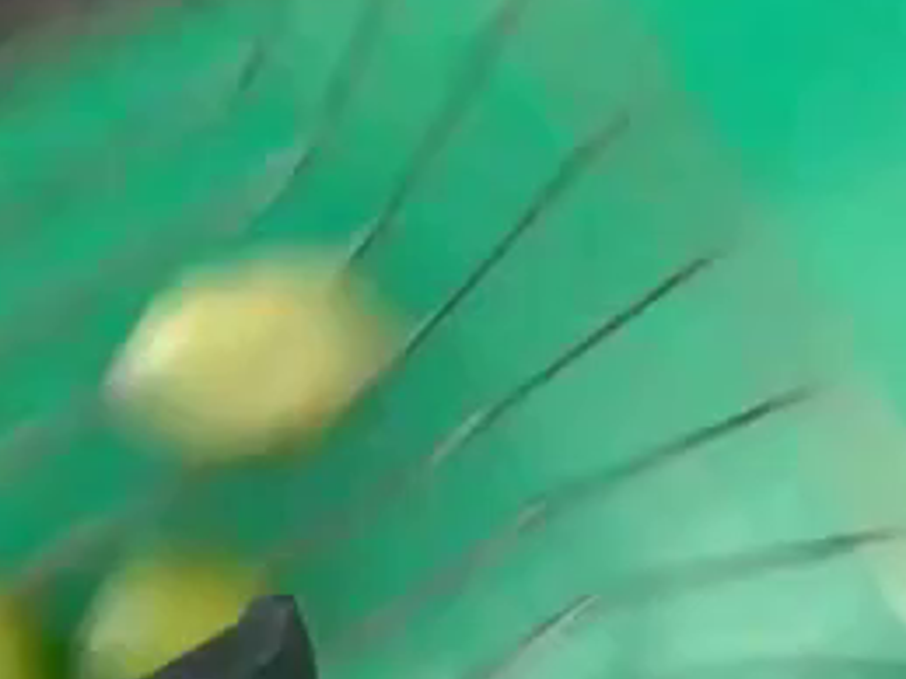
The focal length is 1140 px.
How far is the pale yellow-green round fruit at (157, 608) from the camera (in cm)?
24.4
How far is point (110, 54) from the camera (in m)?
0.293
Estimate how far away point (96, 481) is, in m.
0.286
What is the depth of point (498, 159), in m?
0.306
